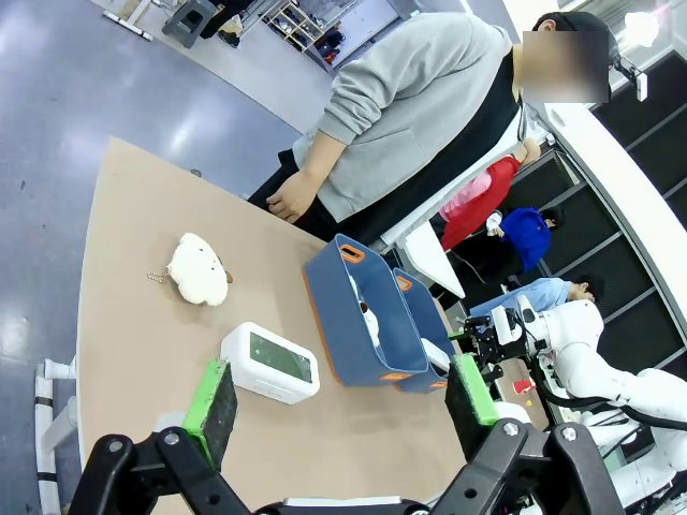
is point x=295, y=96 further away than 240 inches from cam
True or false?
False.
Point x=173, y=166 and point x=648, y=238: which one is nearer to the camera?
Point x=173, y=166.
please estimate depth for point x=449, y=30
Approximately 25.9 inches.
